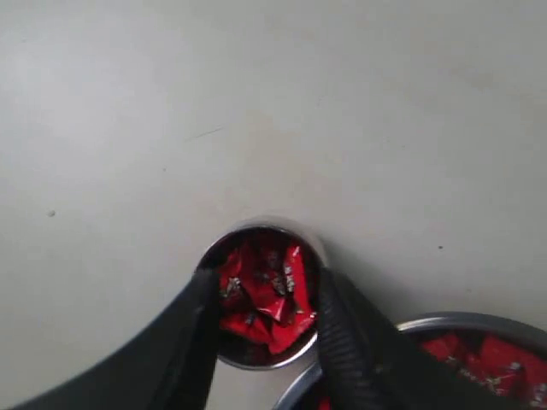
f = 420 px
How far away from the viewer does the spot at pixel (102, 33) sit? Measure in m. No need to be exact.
0.29

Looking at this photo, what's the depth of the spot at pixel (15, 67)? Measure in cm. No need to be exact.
30

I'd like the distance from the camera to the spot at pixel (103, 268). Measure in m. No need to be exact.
0.28

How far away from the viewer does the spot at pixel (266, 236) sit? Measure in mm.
207

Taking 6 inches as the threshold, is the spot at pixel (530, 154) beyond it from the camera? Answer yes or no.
yes

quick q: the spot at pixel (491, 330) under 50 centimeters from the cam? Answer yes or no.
yes

